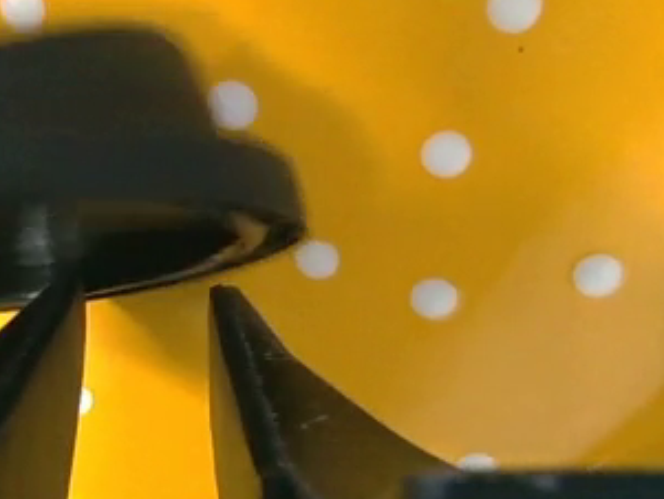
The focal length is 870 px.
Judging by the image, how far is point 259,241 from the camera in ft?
0.421

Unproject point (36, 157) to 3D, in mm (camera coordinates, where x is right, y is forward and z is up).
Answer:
(-29, 81, 9)

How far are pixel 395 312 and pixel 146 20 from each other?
0.067m

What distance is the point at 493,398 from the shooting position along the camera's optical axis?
167mm

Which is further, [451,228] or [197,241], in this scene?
[451,228]

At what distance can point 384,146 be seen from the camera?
145 mm

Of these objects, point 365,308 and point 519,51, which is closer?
point 519,51

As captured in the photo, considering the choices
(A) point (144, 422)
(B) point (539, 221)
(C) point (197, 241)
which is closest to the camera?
(C) point (197, 241)

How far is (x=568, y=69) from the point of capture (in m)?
0.140

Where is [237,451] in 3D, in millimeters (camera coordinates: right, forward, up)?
(-9, 80, -19)

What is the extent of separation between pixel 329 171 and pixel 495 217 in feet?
0.094

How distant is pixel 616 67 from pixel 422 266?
0.145 feet

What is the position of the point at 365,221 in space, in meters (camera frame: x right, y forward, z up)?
(0.005, 0.151, 0.005)

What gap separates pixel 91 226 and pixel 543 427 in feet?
0.303

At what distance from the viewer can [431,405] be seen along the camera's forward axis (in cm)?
16.8

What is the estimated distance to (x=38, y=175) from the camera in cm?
8.1

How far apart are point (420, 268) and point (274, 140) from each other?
1.35 inches

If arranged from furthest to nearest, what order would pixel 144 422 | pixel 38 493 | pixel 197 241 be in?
pixel 144 422 → pixel 197 241 → pixel 38 493

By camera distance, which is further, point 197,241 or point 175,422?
point 175,422

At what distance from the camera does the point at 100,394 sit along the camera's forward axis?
16.8 cm

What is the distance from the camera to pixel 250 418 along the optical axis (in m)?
0.089

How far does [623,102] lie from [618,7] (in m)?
0.015

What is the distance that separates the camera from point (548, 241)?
0.153m
